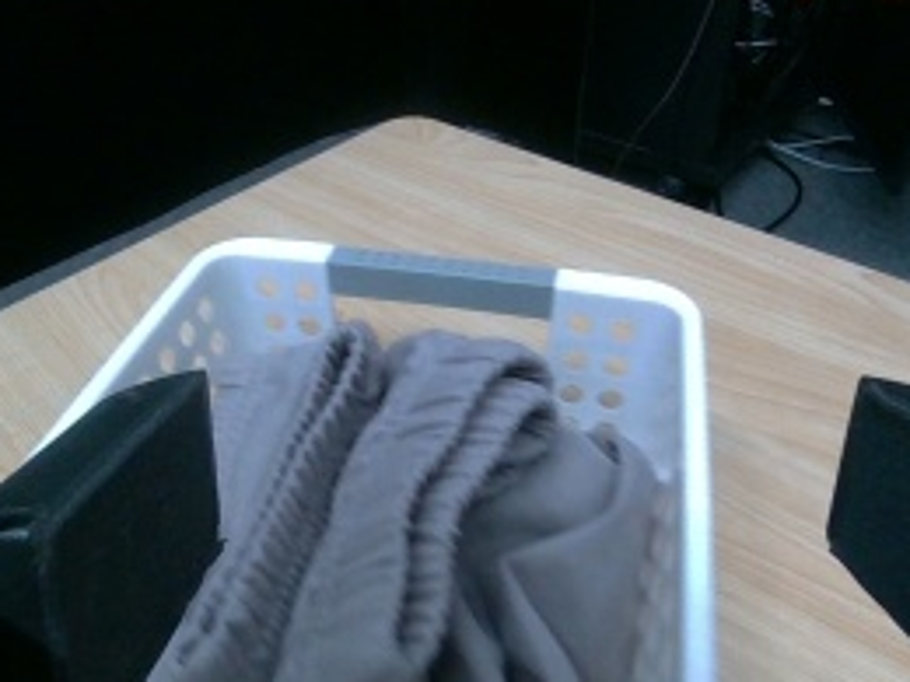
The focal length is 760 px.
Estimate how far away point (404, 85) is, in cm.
147.1
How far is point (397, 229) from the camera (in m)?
0.423
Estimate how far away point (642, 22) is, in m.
1.260
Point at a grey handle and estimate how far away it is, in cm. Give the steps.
Pixel: (407, 278)
Edges: (329, 268), (551, 294)
Apparent span = sqrt((551 - 329)^2 + (294 - 268)^2) = 224 px
Physical span ≈ 7.8 cm
Depth = focal length * physical span / apparent span = 760 * 7.8 / 224 = 26.5 cm
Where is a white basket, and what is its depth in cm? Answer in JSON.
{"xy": [250, 302], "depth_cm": 28.0}
